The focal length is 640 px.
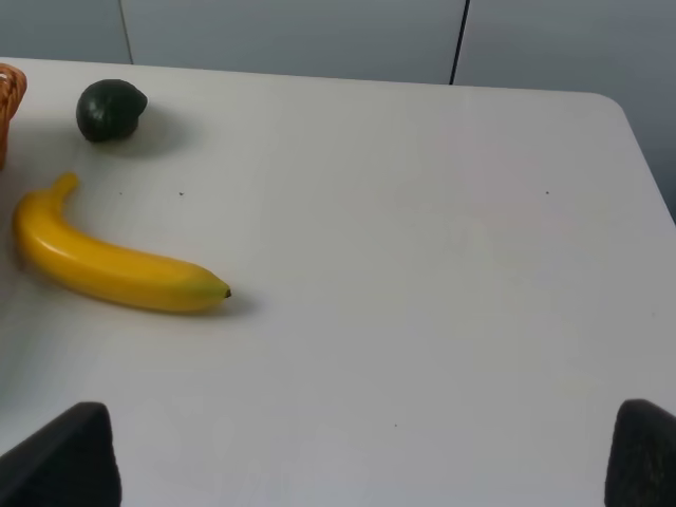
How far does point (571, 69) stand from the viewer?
750mm

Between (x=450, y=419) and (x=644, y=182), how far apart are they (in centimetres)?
30.9

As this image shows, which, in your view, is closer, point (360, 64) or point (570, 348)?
point (570, 348)

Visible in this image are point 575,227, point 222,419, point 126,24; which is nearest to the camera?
point 222,419

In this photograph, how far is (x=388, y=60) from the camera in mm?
744

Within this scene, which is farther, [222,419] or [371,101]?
[371,101]

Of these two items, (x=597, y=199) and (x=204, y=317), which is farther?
(x=597, y=199)

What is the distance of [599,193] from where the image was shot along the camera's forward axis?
55.8 centimetres

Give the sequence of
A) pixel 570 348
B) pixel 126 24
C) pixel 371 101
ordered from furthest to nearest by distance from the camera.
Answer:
pixel 126 24
pixel 371 101
pixel 570 348

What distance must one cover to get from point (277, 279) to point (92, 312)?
12.6 cm

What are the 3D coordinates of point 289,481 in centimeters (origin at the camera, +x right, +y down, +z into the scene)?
(-2.9, 13.0, 37.1)

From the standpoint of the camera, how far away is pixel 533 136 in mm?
605

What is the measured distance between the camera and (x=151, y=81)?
620 mm

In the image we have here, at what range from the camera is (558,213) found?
536 mm

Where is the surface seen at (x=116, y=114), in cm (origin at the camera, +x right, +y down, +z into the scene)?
(-18.5, -11.6, 53.8)

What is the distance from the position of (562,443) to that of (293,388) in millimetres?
170

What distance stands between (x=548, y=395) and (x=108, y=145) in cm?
39.9

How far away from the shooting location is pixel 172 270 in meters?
0.420

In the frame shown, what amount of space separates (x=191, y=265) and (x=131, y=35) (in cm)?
40.6

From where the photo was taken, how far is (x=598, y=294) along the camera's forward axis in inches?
18.99

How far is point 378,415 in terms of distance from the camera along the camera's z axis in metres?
0.402

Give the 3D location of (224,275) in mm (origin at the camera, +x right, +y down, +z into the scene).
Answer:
(-84, 15, 464)

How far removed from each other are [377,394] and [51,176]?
1.028ft
